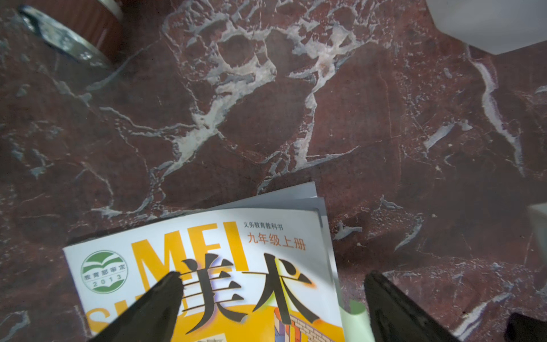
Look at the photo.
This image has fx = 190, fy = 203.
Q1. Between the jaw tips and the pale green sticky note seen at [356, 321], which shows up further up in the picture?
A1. the jaw tips

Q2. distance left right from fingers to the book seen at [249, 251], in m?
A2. 0.017 meters to the left

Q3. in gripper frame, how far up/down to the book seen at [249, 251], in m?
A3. 0.022 meters down

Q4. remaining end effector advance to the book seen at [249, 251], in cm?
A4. 3.5 centimeters

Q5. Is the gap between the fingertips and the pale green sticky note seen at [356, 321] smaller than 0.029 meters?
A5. nope

